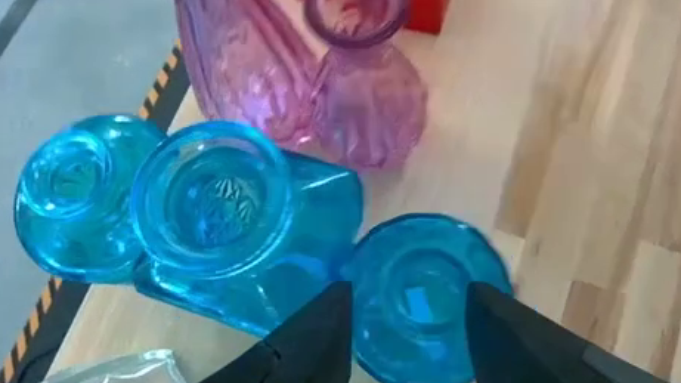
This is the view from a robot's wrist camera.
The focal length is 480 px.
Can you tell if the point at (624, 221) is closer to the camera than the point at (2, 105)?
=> Yep.
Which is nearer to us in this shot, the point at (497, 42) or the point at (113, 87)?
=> Out of the point at (497, 42) and the point at (113, 87), closest to the camera is the point at (497, 42).
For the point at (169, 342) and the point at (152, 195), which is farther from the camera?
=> Of the pair the point at (169, 342) and the point at (152, 195), the one farther out is the point at (169, 342).
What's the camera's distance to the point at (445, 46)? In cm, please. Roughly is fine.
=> From the look of it, the point at (445, 46) is 29 centimetres from the camera.
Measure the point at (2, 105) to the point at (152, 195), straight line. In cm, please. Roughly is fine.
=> Measured point to point, the point at (2, 105) and the point at (152, 195) are 172 centimetres apart.
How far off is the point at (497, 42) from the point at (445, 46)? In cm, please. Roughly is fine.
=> The real-world distance between the point at (445, 46) and the point at (497, 42) is approximately 3 centimetres.
